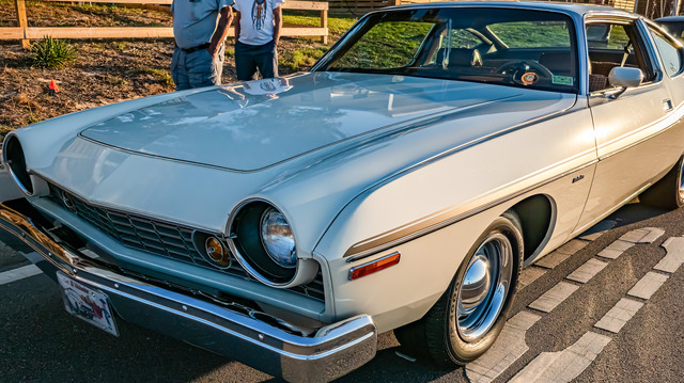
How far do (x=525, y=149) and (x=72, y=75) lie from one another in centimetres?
628

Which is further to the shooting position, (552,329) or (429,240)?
(552,329)

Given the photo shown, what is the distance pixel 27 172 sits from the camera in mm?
2759

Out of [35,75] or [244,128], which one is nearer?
[244,128]

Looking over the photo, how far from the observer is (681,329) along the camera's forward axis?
9.12 ft

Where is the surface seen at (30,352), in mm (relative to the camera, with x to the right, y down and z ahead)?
(-1232, 638, 2541)

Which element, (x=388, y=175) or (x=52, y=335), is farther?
(x=52, y=335)

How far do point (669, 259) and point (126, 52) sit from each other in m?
7.06

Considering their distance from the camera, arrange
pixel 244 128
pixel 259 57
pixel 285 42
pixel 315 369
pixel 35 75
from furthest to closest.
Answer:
1. pixel 285 42
2. pixel 35 75
3. pixel 259 57
4. pixel 244 128
5. pixel 315 369

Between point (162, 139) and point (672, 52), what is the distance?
3619 millimetres

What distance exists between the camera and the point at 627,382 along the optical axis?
7.80ft

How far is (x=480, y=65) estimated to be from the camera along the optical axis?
3406mm

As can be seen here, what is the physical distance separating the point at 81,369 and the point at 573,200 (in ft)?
6.97

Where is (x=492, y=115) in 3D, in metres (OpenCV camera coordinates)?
(0.62, -0.32, 2.63)

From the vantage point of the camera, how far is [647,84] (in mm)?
3660

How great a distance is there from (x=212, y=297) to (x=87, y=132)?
1177 mm

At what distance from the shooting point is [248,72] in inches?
225

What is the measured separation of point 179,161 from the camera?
7.31 ft

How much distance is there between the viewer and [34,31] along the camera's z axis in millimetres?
7615

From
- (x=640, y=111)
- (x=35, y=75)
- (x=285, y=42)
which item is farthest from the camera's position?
(x=285, y=42)

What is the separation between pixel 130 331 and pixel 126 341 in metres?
0.10

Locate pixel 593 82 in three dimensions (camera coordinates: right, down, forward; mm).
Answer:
(1307, -566, 3279)

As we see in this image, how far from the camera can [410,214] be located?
194 centimetres
